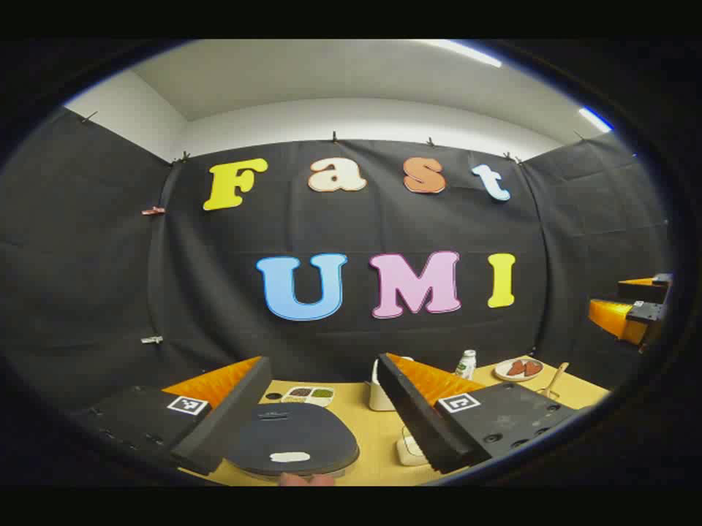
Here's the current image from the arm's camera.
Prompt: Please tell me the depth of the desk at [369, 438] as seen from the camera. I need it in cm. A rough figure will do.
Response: about 41 cm

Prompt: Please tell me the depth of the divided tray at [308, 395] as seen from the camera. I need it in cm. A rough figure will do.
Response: about 66 cm

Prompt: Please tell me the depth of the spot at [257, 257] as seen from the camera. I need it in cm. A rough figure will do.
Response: about 82 cm

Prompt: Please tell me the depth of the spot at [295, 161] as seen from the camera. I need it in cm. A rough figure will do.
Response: about 87 cm

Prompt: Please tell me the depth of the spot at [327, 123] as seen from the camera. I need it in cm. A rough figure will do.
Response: about 93 cm

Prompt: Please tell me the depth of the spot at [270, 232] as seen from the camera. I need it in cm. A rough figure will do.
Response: about 84 cm

